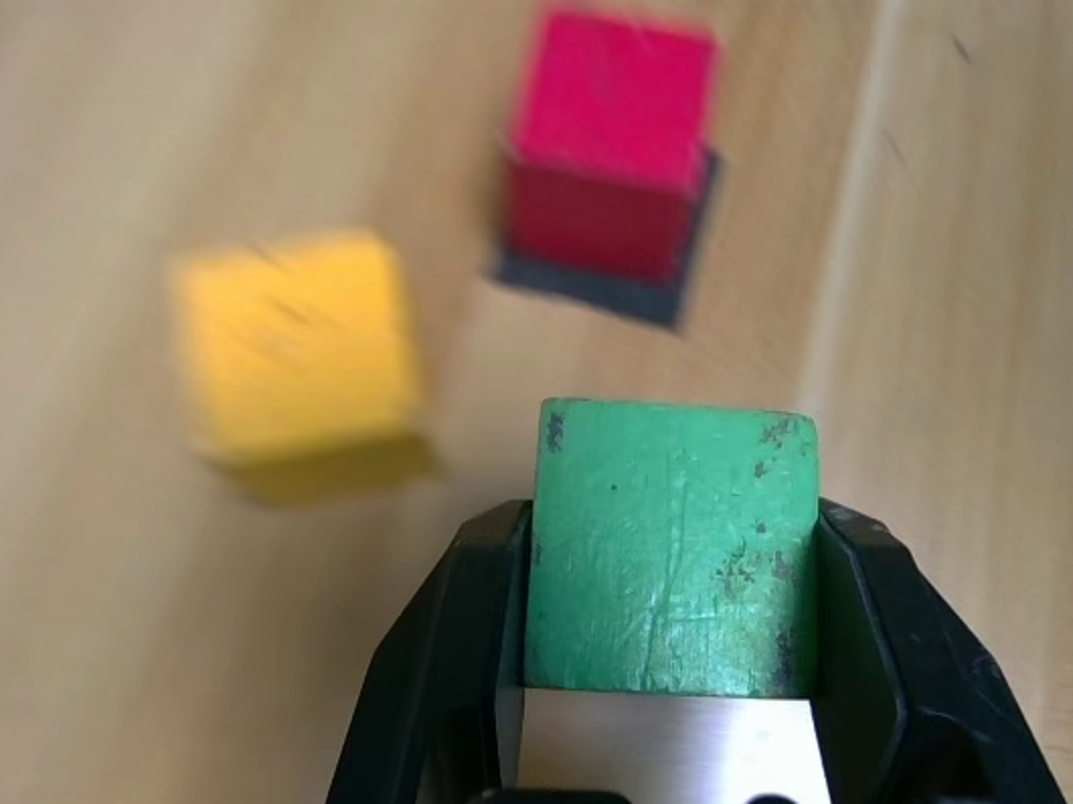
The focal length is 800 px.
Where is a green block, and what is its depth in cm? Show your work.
Position in the image: (677, 515)
Edges: (669, 693), (681, 408)
Apparent size = √((681 - 669)² + (693 - 408)²) = 285 px
Actual size ≈ 3.8 cm
Distance from the camera = focal length × actual size / apparent size = 800 × 3.8 / 285 = 10.7 cm
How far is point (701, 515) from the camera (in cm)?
10.8
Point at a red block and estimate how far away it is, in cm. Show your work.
Position in the image: (608, 150)
Edges: (513, 129), (705, 160)
Apparent size = √((705 - 513)² + (160 - 129)²) = 194 px
Actual size ≈ 3.8 cm
Distance from the camera = focal length × actual size / apparent size = 800 × 3.8 / 194 = 15.7 cm
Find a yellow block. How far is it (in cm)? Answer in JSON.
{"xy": [302, 369], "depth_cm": 13.8}
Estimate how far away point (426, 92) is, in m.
0.20
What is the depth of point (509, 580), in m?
0.10
